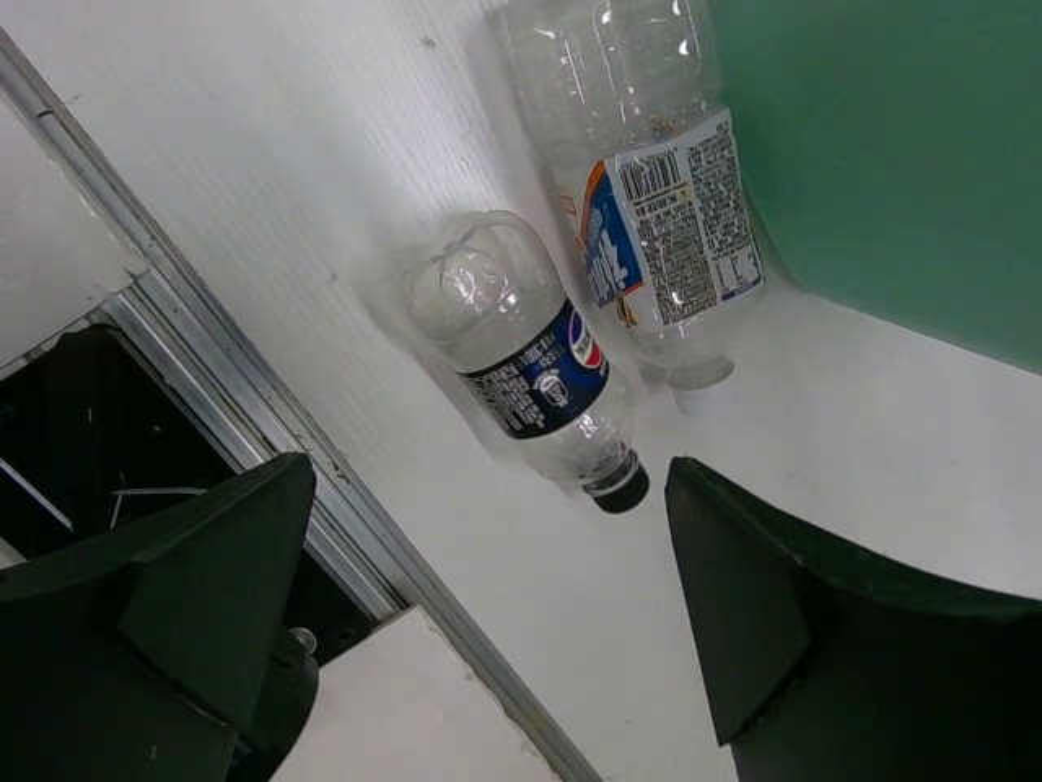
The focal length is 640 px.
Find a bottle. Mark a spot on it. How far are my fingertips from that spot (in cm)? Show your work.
Where the fingertips would meet: pixel (485, 469), depth ≈ 14.9 cm
Bottle: pixel (485, 300), depth ≈ 24.7 cm
Ahead = object depth − fingertip depth = 24.7 − 14.9 = 9.8 cm
Right of the fingertips ≈ -0.3 cm
Down from the fingertips ≈ -5.4 cm
Straight-line distance = √(ahead² + right² + down²) = √(9.8² + (-0.3)² + (-5.4)²) = 11.2 cm
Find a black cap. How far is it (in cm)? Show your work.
Position in the image: (630, 492)
Opposite edges: (605, 509), (647, 476)
Apparent size = √((647 − 605)² + (509 − 476)²) = 53 px
Physical size ≈ 2.6 cm
Distance = focal length × physical size ÷ apparent size = 640 × 2.6 ÷ 53 = 31.4 cm
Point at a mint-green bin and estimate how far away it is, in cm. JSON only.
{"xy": [888, 114], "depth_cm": 19.4}
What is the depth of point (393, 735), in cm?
36.2
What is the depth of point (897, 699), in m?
0.061
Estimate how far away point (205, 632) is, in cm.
10.1
